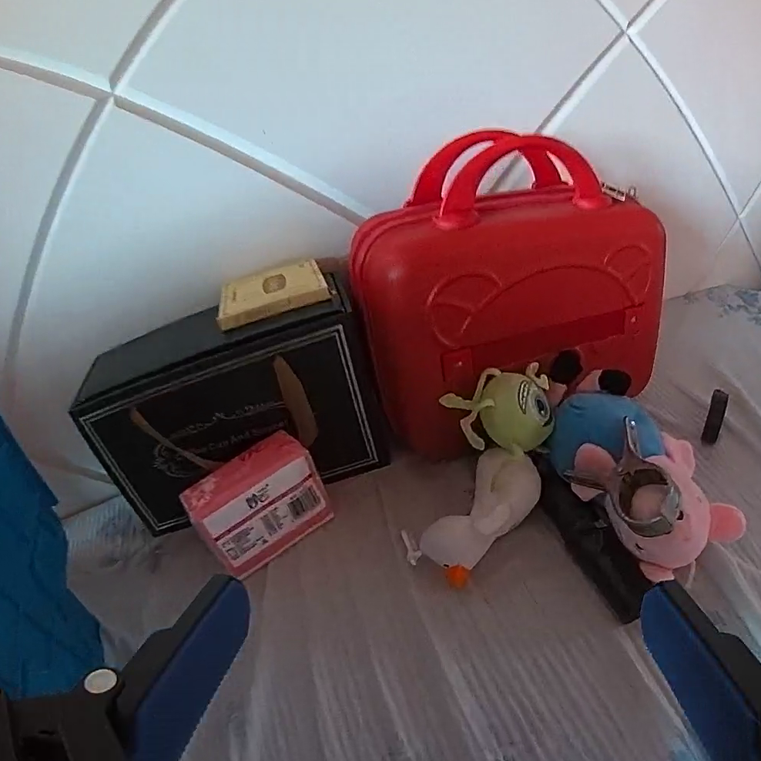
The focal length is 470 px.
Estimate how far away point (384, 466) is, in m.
0.489
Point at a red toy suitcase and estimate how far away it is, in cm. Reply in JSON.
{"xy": [465, 283], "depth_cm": 34.9}
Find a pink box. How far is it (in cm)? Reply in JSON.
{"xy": [264, 498], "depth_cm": 38.0}
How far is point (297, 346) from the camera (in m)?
0.374
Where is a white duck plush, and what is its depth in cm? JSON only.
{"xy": [457, 543], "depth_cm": 36.4}
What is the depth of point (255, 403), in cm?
39.1
